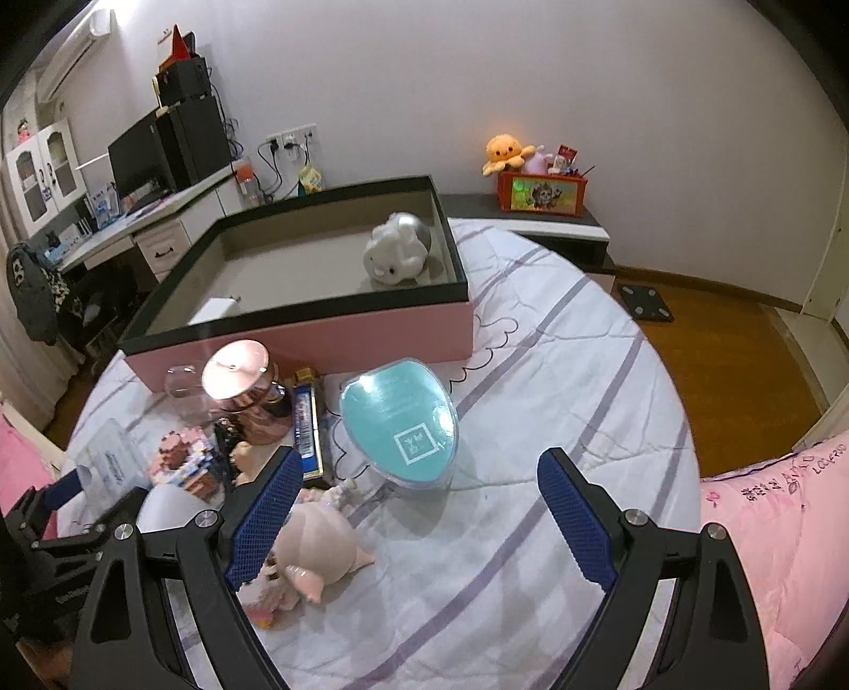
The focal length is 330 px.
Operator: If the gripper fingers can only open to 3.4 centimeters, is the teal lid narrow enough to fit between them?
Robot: no
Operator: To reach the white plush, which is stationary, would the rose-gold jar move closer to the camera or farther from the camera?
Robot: farther
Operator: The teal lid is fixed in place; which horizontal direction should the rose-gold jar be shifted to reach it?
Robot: right
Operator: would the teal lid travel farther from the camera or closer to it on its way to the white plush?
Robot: farther
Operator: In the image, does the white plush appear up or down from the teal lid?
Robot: up
